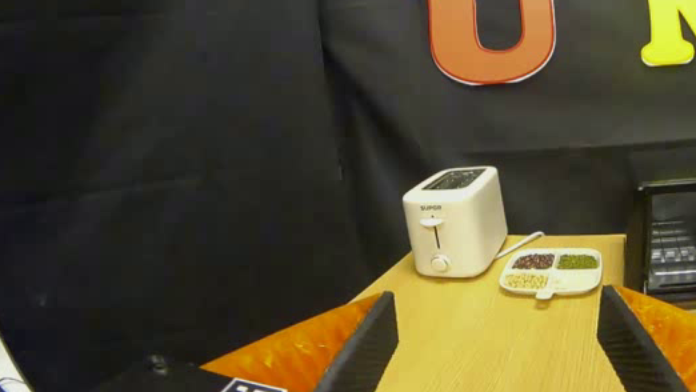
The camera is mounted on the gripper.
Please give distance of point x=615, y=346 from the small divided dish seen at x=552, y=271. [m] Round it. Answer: About 0.50 m.
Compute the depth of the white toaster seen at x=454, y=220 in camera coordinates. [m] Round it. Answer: About 0.60 m.
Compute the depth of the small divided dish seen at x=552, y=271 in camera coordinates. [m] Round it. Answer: About 0.56 m.
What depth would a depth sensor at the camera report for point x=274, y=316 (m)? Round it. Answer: About 0.86 m.
